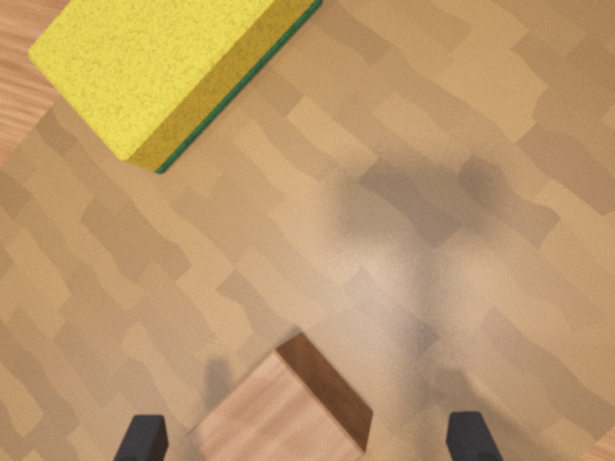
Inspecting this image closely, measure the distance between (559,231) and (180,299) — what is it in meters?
0.166

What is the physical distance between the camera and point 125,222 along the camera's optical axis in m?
0.218

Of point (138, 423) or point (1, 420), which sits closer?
point (138, 423)

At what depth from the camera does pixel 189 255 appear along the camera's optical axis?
0.688 feet

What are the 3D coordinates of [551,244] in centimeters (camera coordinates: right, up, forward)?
(9.7, -0.6, 17.8)

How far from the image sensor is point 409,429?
18.3 centimetres

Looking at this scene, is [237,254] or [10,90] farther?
[10,90]

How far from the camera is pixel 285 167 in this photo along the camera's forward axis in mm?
204

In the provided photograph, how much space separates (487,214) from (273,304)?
0.099m

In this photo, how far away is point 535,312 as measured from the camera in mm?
177

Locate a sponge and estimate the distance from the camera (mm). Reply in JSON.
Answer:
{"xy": [160, 65], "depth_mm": 185}

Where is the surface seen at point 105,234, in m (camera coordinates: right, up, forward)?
(-0.099, -0.002, 0.220)

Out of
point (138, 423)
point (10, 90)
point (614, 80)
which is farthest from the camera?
point (10, 90)

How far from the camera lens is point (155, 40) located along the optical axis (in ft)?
0.611

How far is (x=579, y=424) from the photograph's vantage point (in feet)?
0.561

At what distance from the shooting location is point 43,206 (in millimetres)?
228

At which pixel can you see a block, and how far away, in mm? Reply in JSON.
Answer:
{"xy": [287, 412], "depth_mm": 150}

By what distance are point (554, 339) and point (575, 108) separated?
93 mm

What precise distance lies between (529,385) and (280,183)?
0.132 meters
